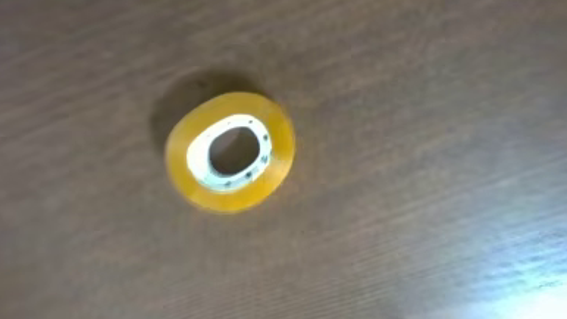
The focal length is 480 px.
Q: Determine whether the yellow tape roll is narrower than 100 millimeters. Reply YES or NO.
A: YES
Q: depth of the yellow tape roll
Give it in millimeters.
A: 220
